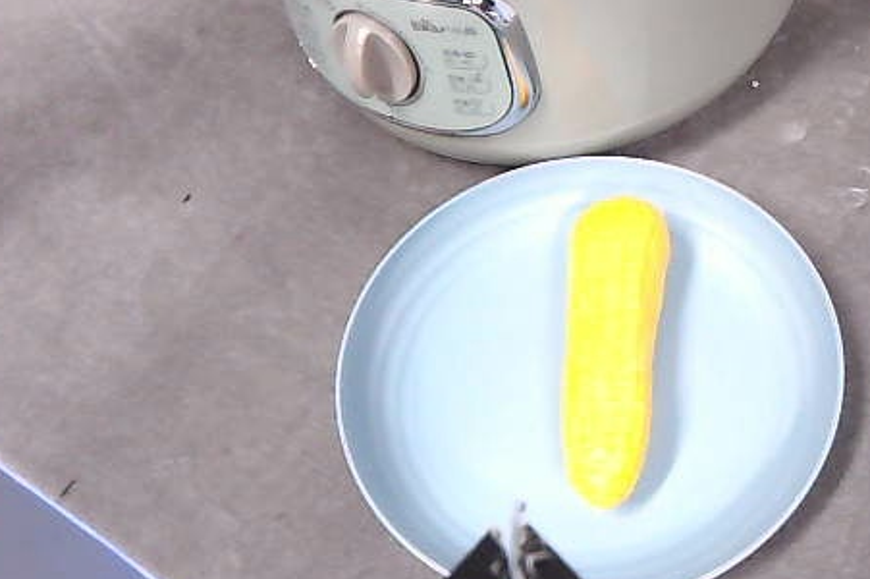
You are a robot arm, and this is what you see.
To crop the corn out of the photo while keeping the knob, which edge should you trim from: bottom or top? Bottom
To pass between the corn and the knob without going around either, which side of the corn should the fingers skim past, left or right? Left
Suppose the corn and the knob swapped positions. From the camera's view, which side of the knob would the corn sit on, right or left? Left
